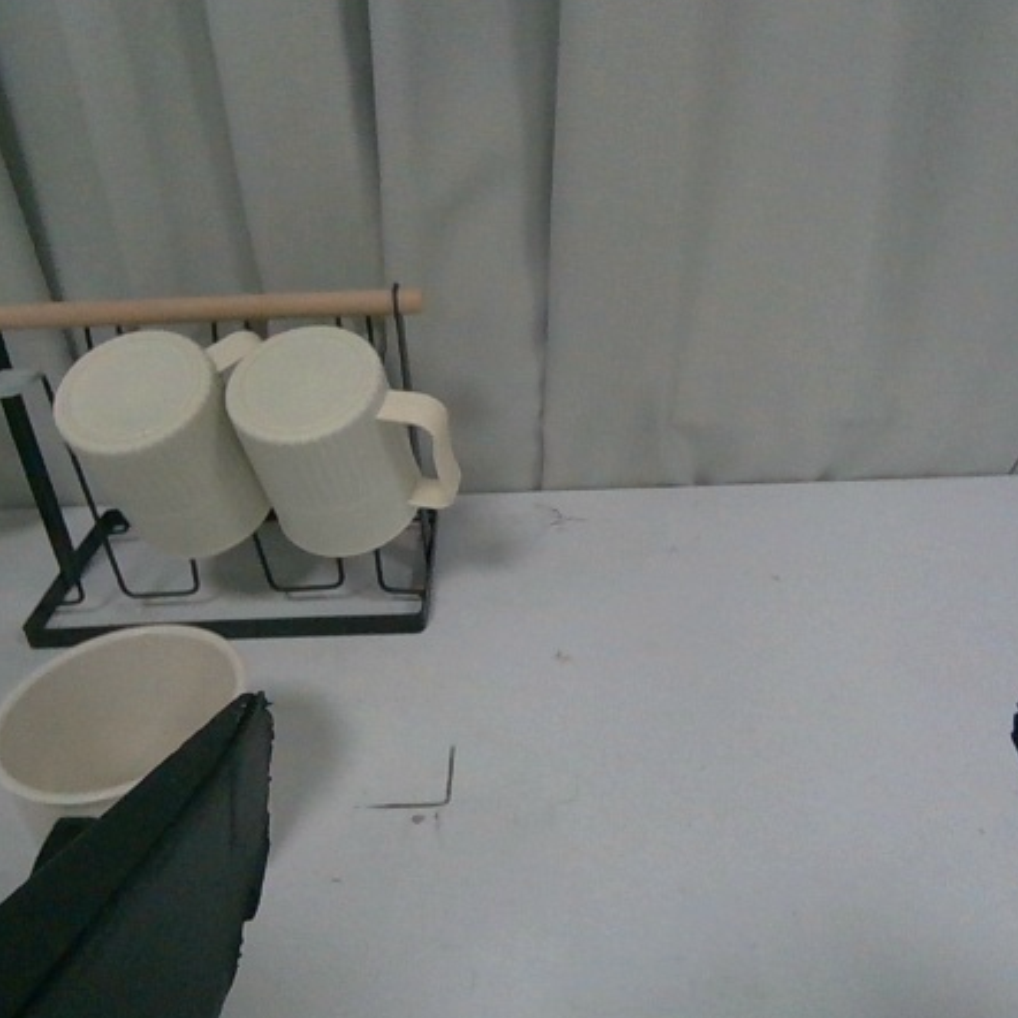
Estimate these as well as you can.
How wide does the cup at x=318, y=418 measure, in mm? ~88mm
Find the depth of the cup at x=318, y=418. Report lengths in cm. ~41.9cm
